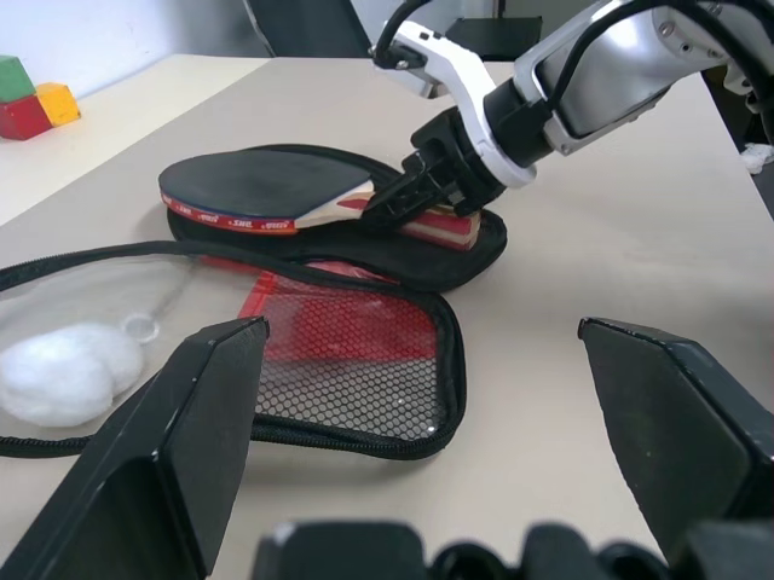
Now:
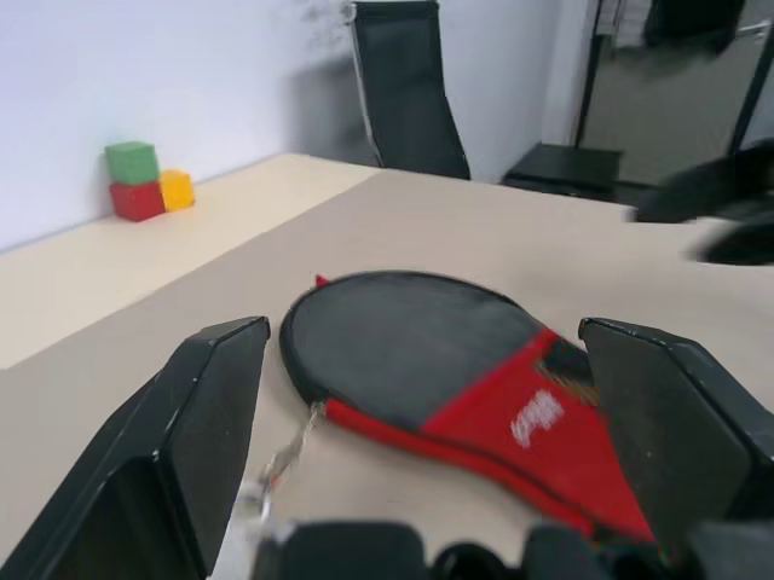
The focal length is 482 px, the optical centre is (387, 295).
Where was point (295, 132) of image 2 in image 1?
[180, 33]
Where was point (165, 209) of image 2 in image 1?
[51, 124]
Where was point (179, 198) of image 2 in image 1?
[63, 112]
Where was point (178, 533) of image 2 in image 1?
on the gripper
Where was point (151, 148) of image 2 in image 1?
[16, 60]
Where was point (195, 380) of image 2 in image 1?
on the gripper
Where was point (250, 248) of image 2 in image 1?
[141, 148]
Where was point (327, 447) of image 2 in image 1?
[211, 287]
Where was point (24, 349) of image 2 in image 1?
out of view
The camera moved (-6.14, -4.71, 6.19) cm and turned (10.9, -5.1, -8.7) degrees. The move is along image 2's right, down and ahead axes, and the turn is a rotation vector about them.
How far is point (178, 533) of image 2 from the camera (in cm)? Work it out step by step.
Match in image 1: it moves with the camera, so can't triangulate
Depth by eye: about 6.4 cm
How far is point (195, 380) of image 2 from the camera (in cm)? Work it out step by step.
Match in image 1: it moves with the camera, so can't triangulate
Depth by eye: about 6.9 cm
